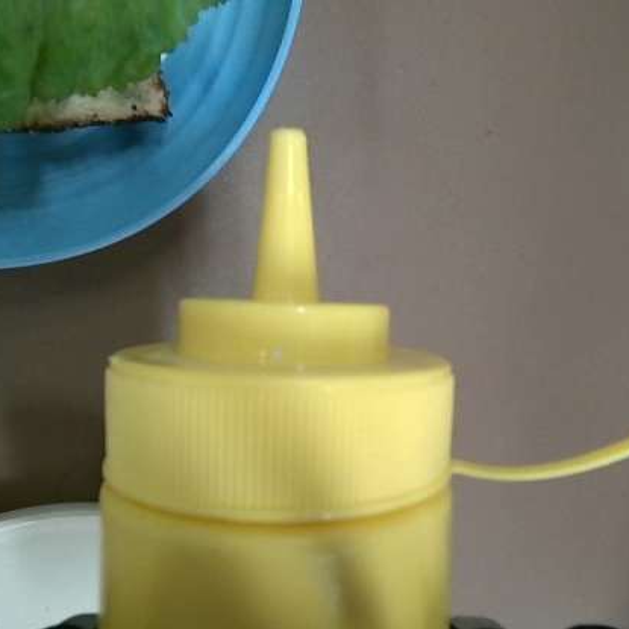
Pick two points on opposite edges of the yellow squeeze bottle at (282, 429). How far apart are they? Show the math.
Real span: about 5.7 cm
Endpoints: (106, 426), (450, 433)
Apparent span = sqrt((450 - 106)^2 + (433 - 426)^2) = 344 px
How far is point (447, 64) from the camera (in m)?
0.230
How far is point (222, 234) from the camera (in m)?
0.227
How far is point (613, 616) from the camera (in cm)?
49.2
